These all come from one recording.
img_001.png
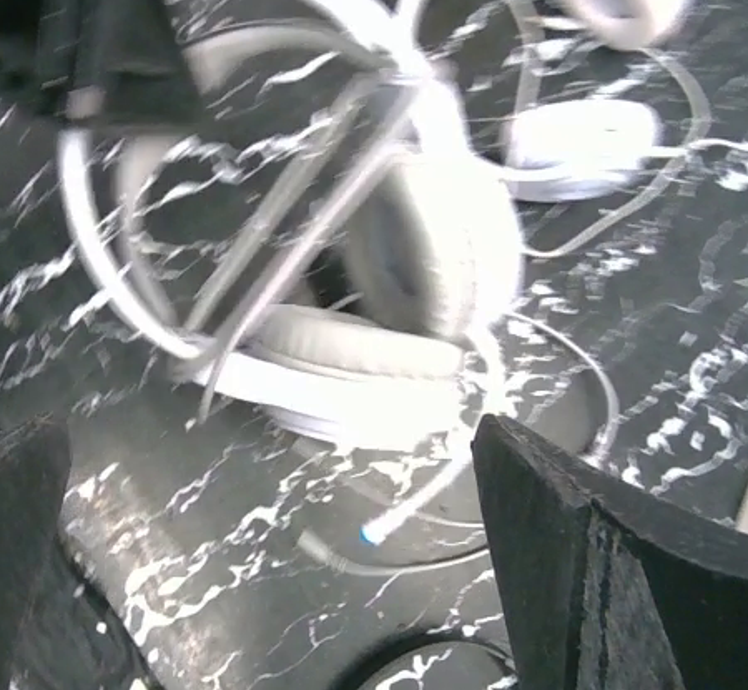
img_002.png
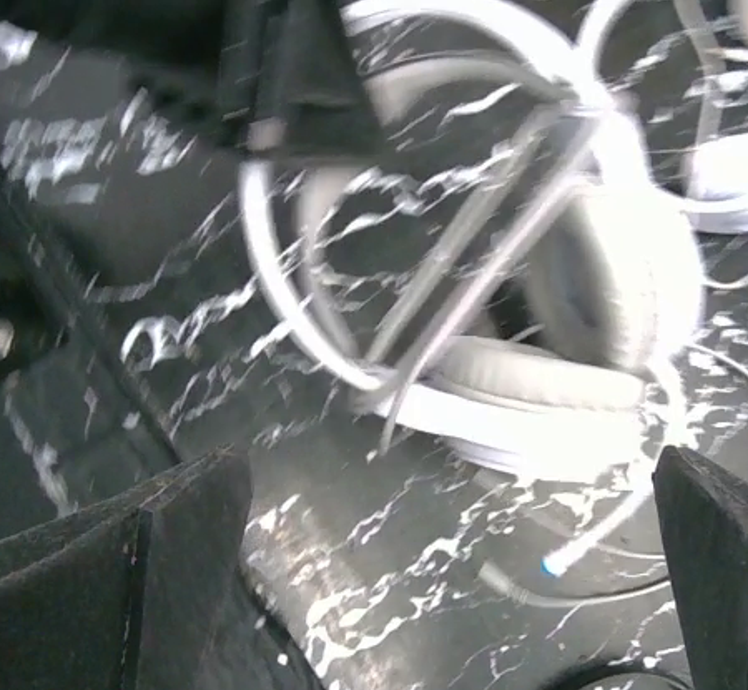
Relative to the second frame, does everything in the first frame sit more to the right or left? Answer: left
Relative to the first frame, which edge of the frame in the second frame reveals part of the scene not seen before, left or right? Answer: left
